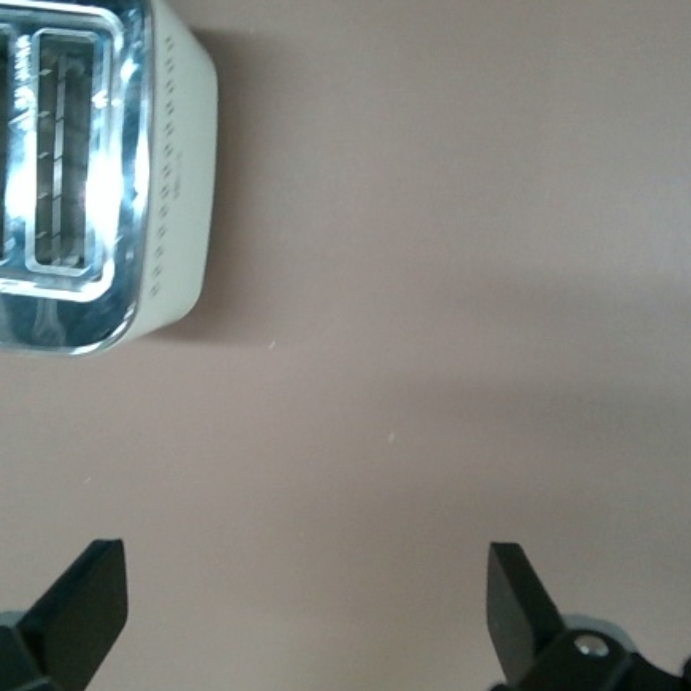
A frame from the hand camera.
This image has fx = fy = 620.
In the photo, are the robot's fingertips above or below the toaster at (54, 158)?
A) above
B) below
B) below
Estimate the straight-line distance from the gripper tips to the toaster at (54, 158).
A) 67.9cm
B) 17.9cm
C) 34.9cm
C) 34.9cm
